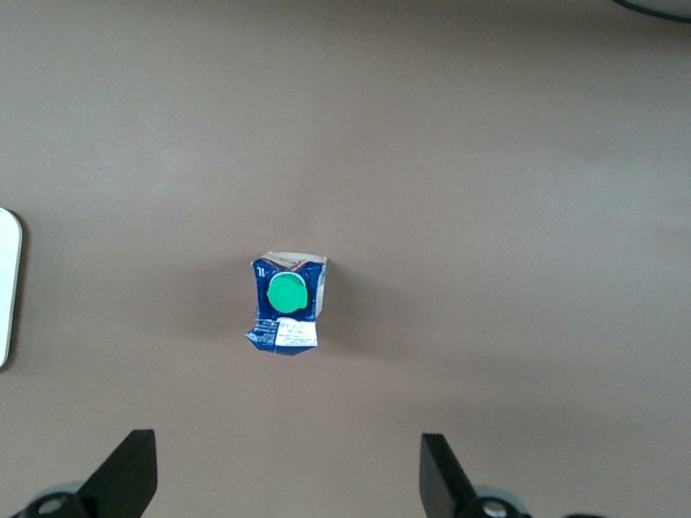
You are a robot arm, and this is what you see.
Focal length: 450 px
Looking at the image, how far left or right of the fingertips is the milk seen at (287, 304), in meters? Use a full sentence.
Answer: The TCP must translate sideways to align with the milk seen at (287, 304), by 0.016m left.
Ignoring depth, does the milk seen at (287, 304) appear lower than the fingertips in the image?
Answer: No.
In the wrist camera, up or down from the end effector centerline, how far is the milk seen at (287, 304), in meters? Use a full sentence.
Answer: In the wrist camera image, the vertical offset of the milk seen at (287, 304) from the gripper's pointing line is 0.014m up.
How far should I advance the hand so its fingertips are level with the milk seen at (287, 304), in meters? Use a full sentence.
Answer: Along the tool axis, the milk seen at (287, 304) sits beyond the tool tip by 0.218m.
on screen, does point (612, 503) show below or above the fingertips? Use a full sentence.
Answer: Point (612, 503) appears below the fingertips in the image.
